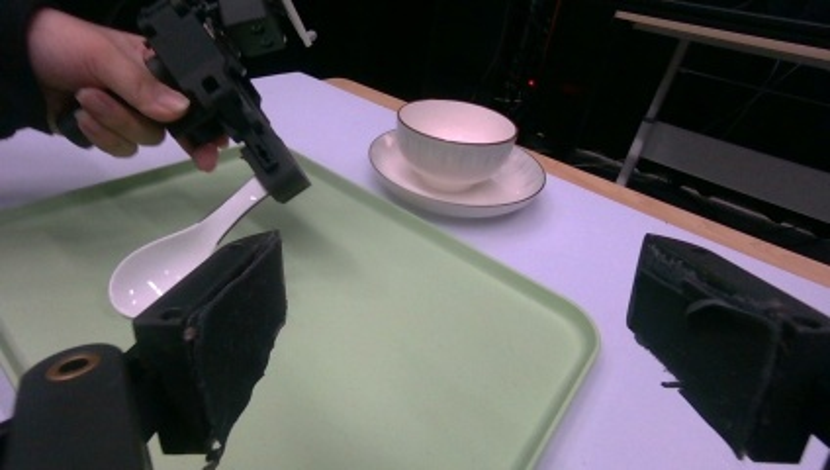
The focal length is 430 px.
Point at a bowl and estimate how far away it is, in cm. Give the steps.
Pixel: (470, 151)
Edges: (400, 145), (513, 145)
Apparent span = 513 - 400 = 113 px
Real span ≈ 10.2 cm
Depth = focal length * real span / apparent span = 430 * 10.2 / 113 = 38.8 cm
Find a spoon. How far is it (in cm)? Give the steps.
Pixel: (163, 261)
Edges: (112, 301), (258, 182)
Apparent span = sqrt((258 - 112)^2 + (301 - 182)^2) = 188 px
Real span ≈ 11.4 cm
Depth = focal length * real span / apparent span = 430 * 11.4 / 188 = 26.1 cm
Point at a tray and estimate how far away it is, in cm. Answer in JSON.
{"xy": [433, 355], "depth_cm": 26.2}
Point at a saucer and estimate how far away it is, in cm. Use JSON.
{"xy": [506, 192], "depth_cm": 42.2}
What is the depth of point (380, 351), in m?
0.259
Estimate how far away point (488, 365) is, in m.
0.261
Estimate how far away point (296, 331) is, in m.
0.264
